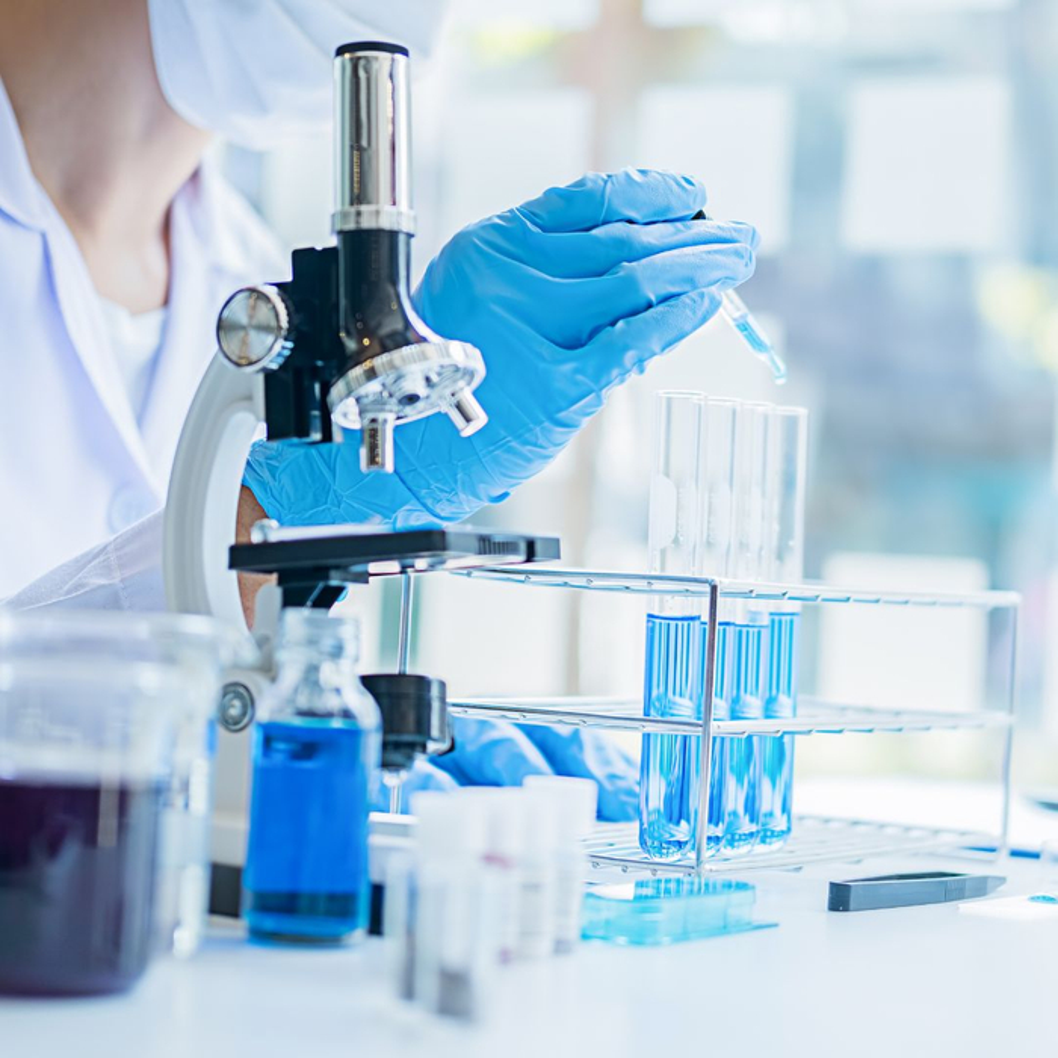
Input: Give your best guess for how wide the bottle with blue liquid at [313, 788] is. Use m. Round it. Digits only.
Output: 0.03
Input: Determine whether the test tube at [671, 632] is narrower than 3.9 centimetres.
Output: yep
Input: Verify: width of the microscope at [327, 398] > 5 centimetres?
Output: yep
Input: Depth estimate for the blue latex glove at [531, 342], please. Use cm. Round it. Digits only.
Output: 78
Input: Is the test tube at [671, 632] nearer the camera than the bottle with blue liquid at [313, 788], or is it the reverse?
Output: bottle with blue liquid
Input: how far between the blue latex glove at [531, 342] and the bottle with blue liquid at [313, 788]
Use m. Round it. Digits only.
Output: 0.21
